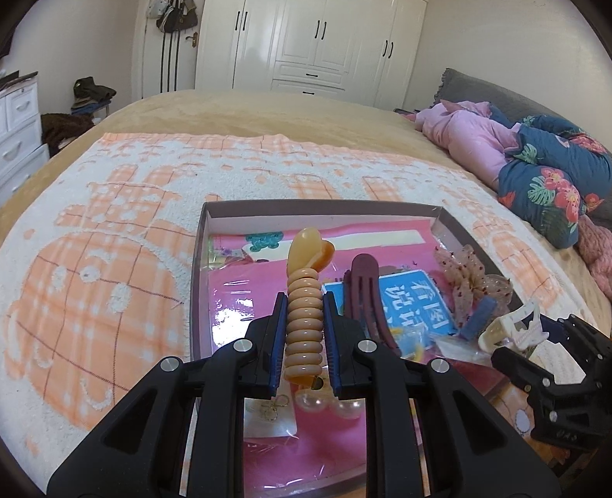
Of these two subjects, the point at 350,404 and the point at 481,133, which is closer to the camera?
the point at 350,404

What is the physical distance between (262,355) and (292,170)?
1.058ft

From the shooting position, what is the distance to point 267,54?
176.2cm

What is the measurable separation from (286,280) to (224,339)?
0.241ft

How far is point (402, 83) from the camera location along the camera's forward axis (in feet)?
7.07

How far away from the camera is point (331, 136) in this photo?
0.56 meters

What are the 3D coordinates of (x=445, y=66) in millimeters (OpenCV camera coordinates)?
(1422, -1823, 1563)

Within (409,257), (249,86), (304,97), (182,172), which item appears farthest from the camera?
(249,86)

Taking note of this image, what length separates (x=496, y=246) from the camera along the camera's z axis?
12.45 inches

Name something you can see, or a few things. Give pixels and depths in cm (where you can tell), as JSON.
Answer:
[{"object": "peach spiral hair tie", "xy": [304, 326]}, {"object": "maroon clip", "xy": [368, 295], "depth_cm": 18.3}, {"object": "tray", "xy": [324, 207], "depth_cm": 24.3}]

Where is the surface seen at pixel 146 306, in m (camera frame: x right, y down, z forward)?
(-0.122, 0.045, 0.149)

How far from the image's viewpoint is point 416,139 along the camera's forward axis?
0.88 meters

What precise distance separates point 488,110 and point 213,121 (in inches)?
64.49

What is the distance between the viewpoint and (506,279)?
19.3 centimetres

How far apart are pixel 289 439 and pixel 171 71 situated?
3259 millimetres

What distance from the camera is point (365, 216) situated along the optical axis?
0.26 meters

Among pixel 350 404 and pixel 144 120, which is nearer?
pixel 350 404

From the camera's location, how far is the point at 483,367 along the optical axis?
0.445 feet
